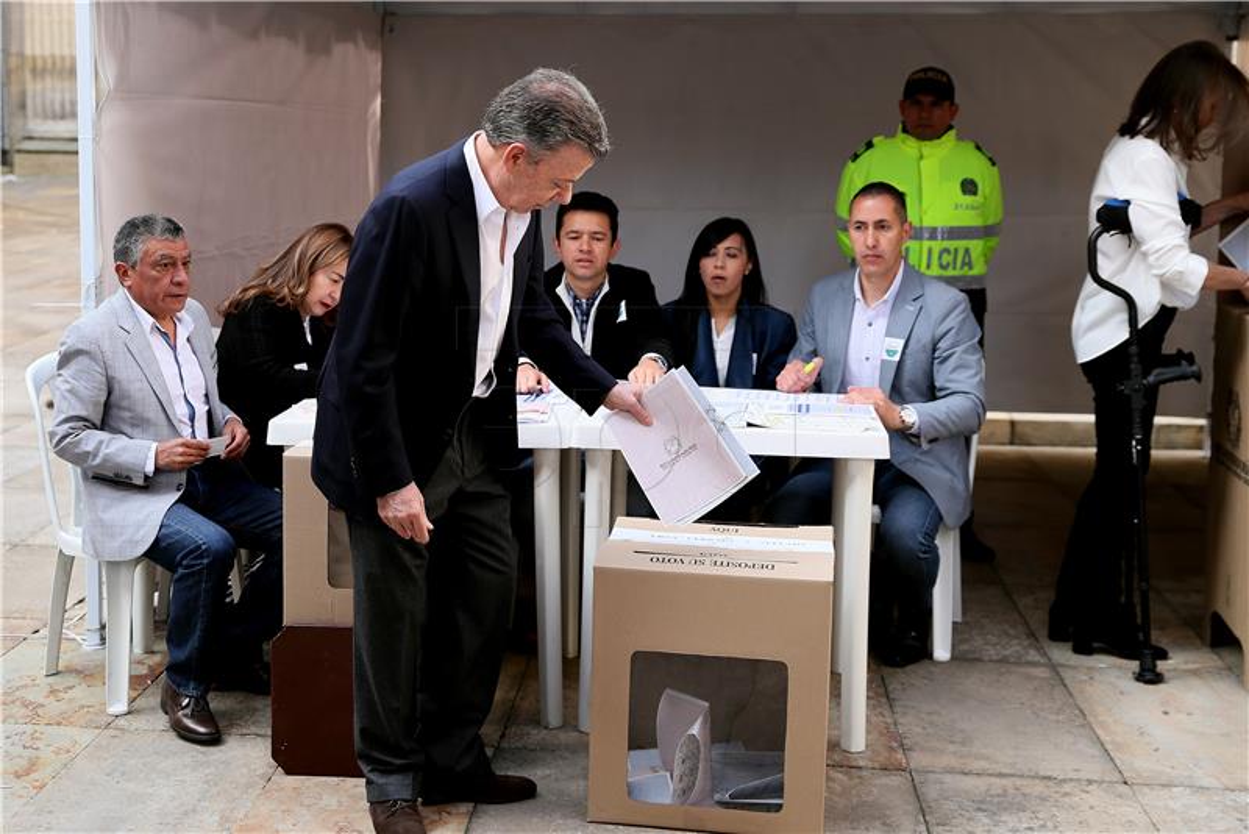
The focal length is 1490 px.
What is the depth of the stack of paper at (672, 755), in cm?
308.2
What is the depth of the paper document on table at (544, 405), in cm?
370.7
